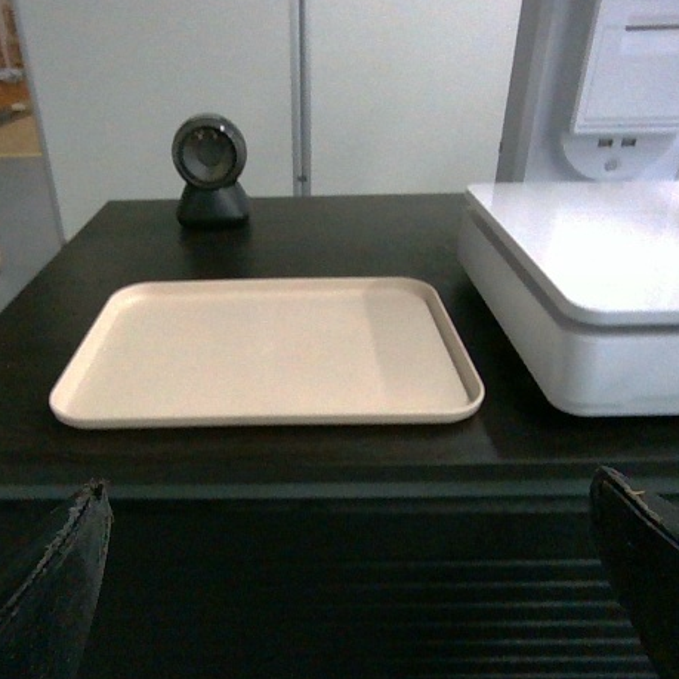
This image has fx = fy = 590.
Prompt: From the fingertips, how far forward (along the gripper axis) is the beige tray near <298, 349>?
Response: approximately 343 mm

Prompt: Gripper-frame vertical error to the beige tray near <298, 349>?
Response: down: 175 mm

